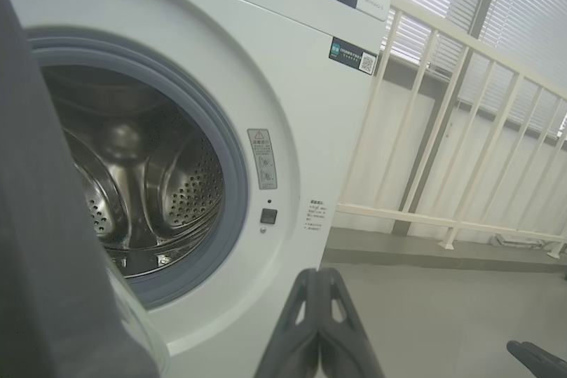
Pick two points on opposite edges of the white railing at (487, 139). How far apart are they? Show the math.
Physical size ≈ 75.6 cm
Edge pixels: (445, 228), (523, 66)
Apparent size = √((523 - 445)² + (228 - 66)²) = 180 px
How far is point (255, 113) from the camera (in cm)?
41.6
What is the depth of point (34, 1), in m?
0.289
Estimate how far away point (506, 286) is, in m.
1.595
